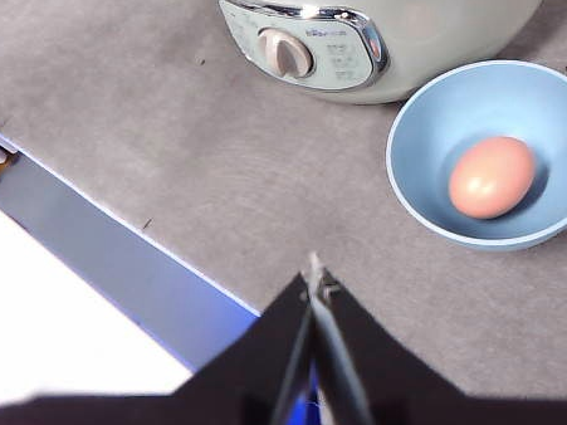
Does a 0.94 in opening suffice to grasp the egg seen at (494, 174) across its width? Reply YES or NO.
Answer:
NO
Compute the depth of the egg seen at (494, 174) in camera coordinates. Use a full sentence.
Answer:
Looking through the camera, the egg seen at (494, 174) is about 13.1 in away.
